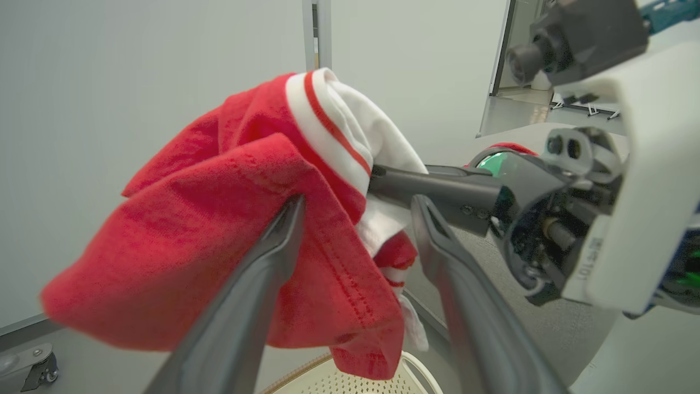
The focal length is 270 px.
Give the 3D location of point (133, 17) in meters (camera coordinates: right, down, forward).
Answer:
(-0.450, -0.399, 0.519)

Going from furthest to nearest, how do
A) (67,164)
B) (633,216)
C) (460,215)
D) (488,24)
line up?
(488,24)
(67,164)
(460,215)
(633,216)

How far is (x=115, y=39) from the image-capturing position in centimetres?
51.7

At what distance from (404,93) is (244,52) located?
1.987ft

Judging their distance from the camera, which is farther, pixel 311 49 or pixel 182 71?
pixel 311 49

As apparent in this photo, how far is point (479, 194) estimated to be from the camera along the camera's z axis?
12.4 cm

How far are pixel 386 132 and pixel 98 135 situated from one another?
2.388 ft

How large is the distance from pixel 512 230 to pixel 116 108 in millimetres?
776

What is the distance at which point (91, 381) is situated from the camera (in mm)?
565

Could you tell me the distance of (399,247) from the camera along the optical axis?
15.7 cm

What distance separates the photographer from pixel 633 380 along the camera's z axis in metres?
0.56

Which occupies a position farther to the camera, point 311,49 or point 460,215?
point 311,49

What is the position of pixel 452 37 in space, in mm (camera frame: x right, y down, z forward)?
(414, -694, 1051)

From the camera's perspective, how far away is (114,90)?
551 mm

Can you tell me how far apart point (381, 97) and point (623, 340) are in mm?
1013

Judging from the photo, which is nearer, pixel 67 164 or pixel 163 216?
pixel 163 216

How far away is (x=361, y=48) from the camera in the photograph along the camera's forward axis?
2.773 ft

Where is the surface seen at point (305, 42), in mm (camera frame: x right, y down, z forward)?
(-127, -475, 749)

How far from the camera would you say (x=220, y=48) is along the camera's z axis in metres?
0.64

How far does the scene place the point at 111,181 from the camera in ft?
2.00

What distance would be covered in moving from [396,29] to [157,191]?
1.02 meters

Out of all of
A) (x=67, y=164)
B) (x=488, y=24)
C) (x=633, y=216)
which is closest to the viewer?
(x=633, y=216)

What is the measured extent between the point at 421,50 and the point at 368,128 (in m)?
1.05
